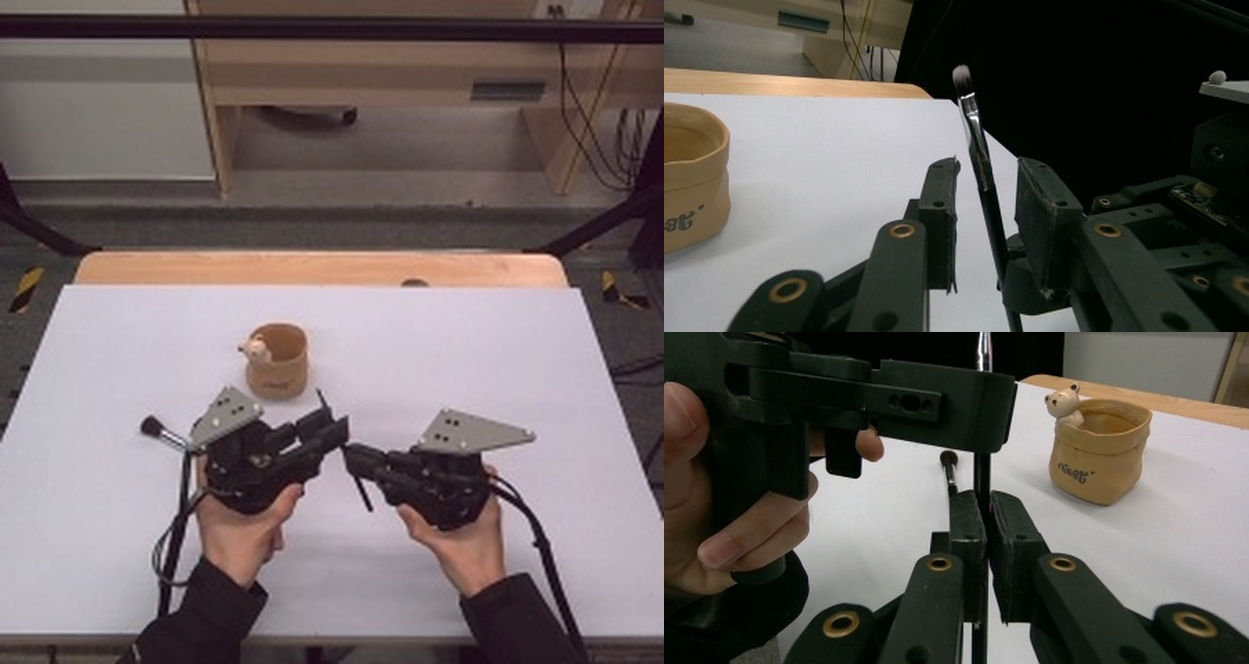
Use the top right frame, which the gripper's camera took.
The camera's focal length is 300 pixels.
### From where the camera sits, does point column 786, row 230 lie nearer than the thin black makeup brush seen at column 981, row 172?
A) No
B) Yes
A

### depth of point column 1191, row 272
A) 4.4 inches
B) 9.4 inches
A

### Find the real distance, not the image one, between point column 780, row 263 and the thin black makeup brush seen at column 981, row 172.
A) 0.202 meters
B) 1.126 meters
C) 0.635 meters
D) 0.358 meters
A

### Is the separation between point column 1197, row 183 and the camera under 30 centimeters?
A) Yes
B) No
A

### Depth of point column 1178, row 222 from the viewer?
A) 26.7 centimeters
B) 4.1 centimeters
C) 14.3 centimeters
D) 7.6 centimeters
C

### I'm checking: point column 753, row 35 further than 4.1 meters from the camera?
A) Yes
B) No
B

